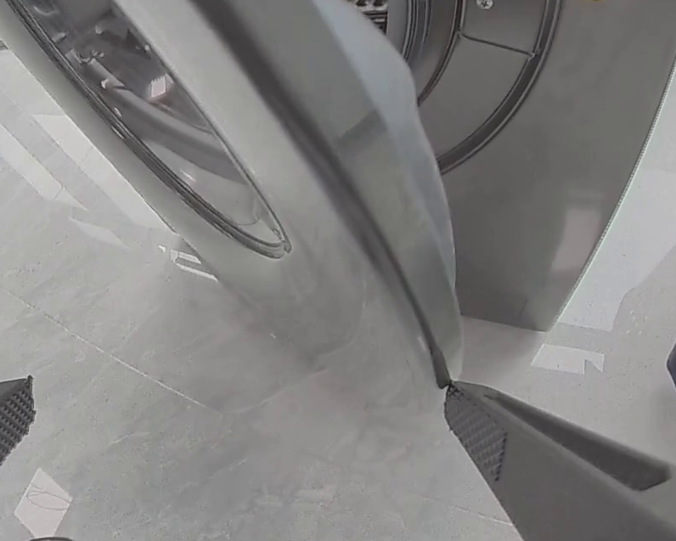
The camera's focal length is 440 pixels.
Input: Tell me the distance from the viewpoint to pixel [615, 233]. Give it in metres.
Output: 0.601 metres
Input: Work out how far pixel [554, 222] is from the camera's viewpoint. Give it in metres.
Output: 0.350 metres
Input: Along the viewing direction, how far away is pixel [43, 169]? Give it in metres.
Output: 0.946 metres
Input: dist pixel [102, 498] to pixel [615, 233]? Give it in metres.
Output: 0.804 metres
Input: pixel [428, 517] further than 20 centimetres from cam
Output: yes
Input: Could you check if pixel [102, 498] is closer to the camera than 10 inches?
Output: no
